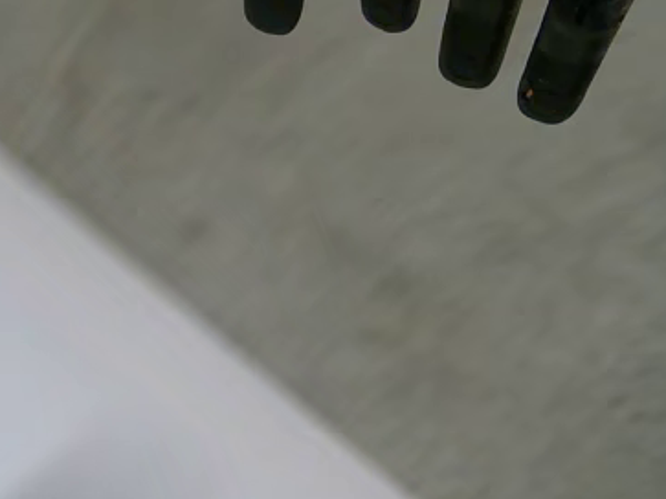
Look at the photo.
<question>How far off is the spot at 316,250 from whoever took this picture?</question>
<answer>70.2 cm.</answer>
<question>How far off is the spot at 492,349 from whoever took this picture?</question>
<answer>69.8 cm.</answer>
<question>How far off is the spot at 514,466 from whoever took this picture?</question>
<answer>71.9 cm.</answer>
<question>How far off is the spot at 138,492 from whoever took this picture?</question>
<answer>45.8 cm.</answer>
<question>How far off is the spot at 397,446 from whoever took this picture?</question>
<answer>73.2 cm.</answer>
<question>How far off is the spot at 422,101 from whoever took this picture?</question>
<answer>66.1 cm.</answer>
